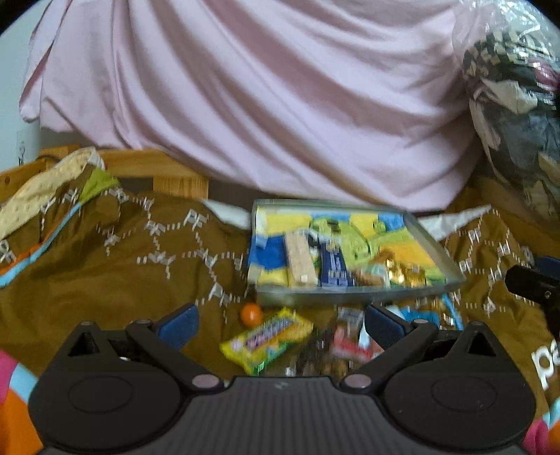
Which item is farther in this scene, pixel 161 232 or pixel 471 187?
pixel 471 187

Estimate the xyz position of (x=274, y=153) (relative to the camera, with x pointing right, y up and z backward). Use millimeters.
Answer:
(-15, 169, -473)

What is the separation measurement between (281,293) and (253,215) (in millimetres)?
194

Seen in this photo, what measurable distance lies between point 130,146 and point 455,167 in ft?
2.60

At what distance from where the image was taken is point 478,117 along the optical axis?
1.433ft

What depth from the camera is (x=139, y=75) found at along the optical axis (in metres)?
0.39

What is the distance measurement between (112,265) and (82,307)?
85mm

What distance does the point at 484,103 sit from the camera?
39.3 cm

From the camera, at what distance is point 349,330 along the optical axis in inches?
12.47

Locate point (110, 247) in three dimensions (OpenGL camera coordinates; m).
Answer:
(-0.237, -0.007, -0.302)

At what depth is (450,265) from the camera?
1.310ft

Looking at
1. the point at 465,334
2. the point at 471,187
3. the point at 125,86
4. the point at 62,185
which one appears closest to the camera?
the point at 465,334

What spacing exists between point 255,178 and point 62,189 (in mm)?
340

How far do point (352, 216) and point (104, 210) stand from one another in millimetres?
470

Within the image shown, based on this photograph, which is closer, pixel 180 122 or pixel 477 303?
pixel 477 303

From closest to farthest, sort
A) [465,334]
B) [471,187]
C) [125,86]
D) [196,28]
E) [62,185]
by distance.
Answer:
[465,334]
[62,185]
[196,28]
[125,86]
[471,187]

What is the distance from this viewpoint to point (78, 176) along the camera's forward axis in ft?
0.97

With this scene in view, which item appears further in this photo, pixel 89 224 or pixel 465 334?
pixel 89 224

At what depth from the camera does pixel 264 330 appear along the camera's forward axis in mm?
294

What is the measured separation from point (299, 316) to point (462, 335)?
0.27 meters

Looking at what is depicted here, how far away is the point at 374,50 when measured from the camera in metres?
0.44

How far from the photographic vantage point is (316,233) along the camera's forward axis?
49.2 cm

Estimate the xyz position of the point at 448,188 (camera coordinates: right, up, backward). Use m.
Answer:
(0.436, 0.143, -0.568)
